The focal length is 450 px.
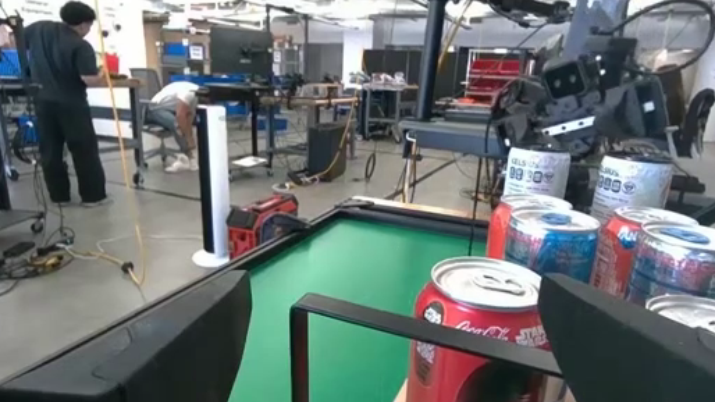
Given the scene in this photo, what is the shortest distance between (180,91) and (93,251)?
192.9cm

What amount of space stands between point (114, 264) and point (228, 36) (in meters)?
2.396

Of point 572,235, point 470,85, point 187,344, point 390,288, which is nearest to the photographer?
point 187,344

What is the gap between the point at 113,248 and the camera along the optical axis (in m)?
2.504

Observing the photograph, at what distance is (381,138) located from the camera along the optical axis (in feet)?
16.867

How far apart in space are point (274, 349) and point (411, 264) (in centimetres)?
27.2

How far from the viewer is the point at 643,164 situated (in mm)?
360

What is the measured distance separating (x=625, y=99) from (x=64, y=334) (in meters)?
1.952

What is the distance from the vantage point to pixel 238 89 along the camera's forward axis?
13.313 feet

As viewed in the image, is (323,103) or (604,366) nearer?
(604,366)

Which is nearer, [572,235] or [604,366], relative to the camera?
[604,366]

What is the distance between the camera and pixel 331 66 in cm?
488.8

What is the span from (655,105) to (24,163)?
413.7 cm

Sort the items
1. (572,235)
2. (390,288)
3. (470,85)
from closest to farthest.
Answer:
(572,235) < (390,288) < (470,85)

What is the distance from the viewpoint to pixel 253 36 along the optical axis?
4.093m

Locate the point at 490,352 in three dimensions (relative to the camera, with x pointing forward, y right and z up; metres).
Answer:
(0.130, 0.039, -0.044)

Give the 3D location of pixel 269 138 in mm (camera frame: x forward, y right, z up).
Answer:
(4367, -853, 602)

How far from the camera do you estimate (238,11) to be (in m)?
4.856

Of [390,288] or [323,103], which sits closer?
[390,288]

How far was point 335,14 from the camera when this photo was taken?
4.839 meters

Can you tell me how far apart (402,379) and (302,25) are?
495.6cm

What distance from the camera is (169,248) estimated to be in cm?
253.3

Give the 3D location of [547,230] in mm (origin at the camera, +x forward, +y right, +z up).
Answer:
(252, 106, -16)
